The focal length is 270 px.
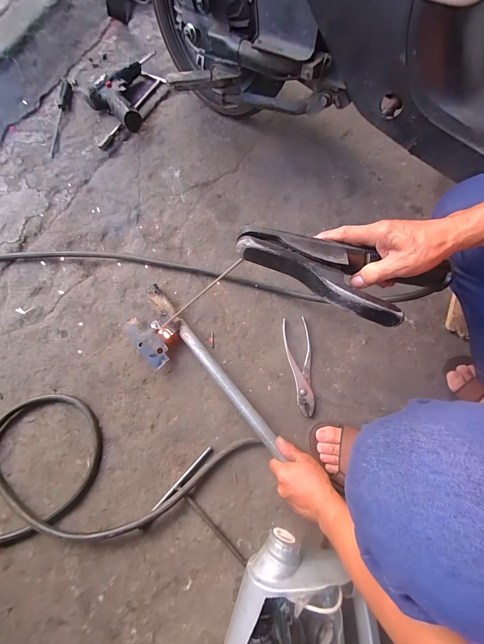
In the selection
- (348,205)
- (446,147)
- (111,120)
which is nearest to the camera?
(446,147)

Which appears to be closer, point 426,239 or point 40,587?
point 426,239

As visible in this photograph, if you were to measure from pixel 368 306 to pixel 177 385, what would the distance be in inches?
15.03

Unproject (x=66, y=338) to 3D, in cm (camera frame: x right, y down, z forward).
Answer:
(-35.8, 3.3, 55.6)

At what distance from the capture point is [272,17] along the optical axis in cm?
45.6

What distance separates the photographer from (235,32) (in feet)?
1.74

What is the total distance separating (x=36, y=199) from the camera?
650mm

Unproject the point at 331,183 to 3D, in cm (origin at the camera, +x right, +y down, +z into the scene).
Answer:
(22.1, -34.1, 66.9)

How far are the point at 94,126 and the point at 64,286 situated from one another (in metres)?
0.45

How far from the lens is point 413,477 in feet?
0.48

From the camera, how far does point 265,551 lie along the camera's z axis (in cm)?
40.6

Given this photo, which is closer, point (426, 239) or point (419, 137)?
point (426, 239)

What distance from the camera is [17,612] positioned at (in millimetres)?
438

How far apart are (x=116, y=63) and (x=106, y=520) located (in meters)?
1.15

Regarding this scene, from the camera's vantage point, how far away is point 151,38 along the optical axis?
0.81 metres

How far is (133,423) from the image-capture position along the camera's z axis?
0.52 m

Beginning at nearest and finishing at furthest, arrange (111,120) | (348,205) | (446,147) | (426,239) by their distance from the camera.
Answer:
(426,239) → (446,147) → (348,205) → (111,120)

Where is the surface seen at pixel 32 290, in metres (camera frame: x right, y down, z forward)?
(-0.451, -0.068, 0.587)

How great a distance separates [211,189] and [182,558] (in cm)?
75.2

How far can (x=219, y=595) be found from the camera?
1.474 feet

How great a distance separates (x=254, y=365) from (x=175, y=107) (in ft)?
2.40

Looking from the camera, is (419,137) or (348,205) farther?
(348,205)

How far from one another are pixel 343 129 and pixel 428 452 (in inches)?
32.87
